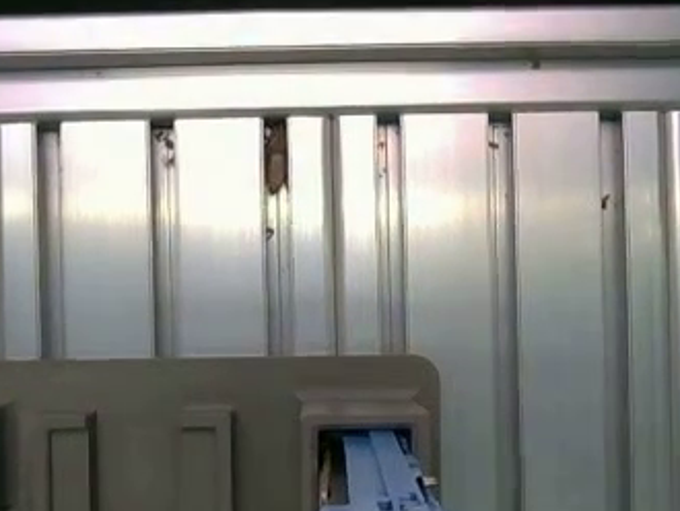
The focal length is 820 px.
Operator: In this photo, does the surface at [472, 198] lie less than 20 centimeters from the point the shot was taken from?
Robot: No.
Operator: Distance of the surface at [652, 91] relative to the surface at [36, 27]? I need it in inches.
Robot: 8.6
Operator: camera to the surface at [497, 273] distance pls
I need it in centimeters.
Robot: 29.3
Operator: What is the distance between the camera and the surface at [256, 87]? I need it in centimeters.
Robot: 29.2
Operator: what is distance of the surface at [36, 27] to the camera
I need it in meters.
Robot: 0.290
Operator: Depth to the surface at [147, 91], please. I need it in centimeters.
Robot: 29.1
